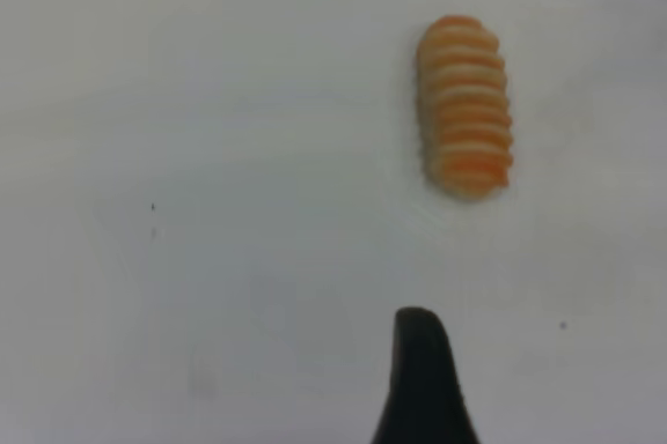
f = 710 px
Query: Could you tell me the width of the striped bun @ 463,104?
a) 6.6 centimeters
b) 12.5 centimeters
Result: a)
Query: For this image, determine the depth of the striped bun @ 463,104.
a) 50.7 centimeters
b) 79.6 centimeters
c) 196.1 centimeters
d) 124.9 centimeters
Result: a)
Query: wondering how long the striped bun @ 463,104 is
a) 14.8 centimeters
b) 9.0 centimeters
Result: a)
